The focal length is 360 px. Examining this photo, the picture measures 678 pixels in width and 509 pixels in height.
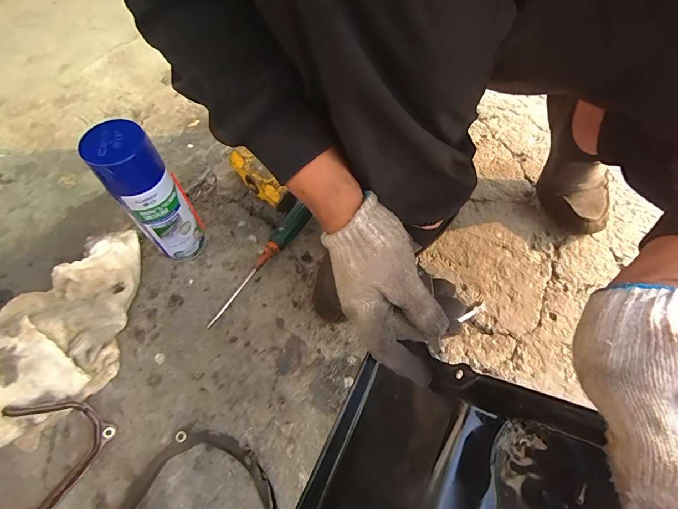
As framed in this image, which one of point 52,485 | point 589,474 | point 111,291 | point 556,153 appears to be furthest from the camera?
point 556,153

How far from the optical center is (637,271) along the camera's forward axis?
20.8 centimetres

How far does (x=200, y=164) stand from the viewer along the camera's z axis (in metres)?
0.594

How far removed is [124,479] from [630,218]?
779 mm

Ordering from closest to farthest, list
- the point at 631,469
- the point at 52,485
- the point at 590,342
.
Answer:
the point at 631,469
the point at 590,342
the point at 52,485

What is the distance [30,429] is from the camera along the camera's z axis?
37.3 centimetres

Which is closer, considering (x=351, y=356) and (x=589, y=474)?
(x=589, y=474)

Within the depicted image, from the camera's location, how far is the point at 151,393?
42.7 centimetres

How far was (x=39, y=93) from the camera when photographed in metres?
0.670

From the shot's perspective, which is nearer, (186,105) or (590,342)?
(590,342)

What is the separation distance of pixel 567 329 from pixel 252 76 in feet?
1.591

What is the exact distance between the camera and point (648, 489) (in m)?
0.144

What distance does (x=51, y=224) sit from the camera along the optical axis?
1.756 feet

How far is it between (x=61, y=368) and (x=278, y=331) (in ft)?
0.776

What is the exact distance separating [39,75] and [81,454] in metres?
0.718

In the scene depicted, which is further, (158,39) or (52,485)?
(52,485)

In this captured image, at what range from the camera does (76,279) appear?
458mm

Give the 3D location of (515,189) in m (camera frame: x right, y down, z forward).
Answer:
(0.292, -0.106, 0.590)

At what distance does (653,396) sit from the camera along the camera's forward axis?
0.155 meters

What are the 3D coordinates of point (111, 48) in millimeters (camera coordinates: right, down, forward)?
(-470, -426, 741)

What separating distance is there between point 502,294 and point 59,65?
0.940m

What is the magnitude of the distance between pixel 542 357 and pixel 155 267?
53.4 centimetres

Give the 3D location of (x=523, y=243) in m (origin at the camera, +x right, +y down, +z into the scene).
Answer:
(0.278, -0.016, 0.541)
